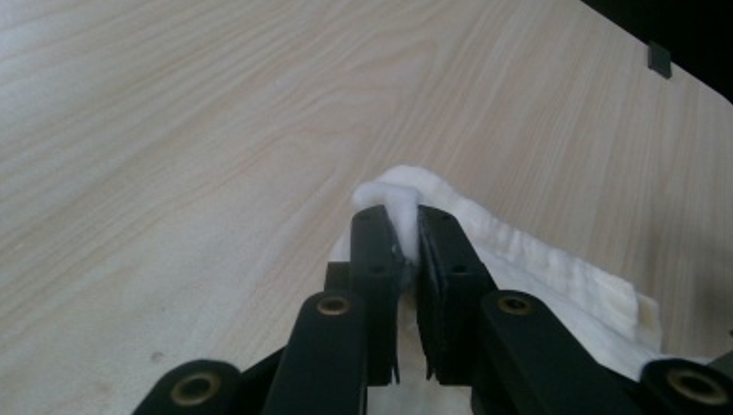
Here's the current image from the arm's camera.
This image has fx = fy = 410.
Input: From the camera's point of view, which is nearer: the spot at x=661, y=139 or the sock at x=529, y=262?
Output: the sock at x=529, y=262
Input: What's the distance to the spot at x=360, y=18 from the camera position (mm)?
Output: about 245mm
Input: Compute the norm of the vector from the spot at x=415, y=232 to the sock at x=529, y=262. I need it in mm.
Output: about 105mm
